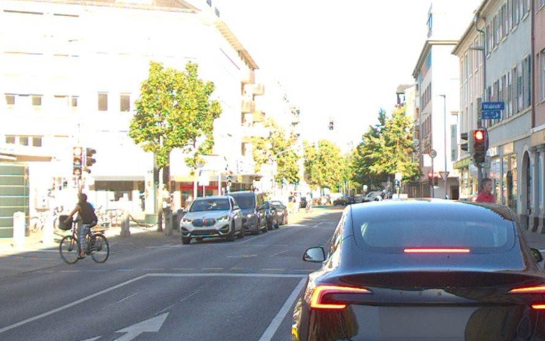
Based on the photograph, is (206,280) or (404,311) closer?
(404,311)

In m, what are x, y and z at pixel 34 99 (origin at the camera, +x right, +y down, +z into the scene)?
(-18.94, -5.38, 82.57)

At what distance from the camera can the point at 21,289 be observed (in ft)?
59.5

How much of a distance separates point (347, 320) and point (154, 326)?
6397 mm

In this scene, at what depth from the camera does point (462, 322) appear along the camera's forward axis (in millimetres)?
5612

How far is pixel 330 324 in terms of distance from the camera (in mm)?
5868

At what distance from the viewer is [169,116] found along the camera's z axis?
146 feet

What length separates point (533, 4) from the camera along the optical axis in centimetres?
3863

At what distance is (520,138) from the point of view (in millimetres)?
42314

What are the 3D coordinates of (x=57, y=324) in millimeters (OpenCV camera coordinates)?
(-2613, 1802, 12495)

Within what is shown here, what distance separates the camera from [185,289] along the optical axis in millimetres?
16243

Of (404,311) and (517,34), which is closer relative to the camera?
(404,311)

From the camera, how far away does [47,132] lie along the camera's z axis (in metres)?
82.7

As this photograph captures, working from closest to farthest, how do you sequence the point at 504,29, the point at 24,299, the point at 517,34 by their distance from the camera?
the point at 24,299 → the point at 517,34 → the point at 504,29

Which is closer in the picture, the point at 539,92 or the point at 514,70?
the point at 539,92

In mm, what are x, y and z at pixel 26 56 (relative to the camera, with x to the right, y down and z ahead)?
(-19526, -8659, 82482)

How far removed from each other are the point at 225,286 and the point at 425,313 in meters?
11.0

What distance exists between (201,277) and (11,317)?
5.52 meters

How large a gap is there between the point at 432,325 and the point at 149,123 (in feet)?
130

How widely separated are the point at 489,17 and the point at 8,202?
27179 mm

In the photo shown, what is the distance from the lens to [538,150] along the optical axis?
38.0 meters

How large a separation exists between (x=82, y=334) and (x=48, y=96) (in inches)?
2898

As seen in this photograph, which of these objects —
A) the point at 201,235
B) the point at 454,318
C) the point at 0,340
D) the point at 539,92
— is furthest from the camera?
the point at 539,92
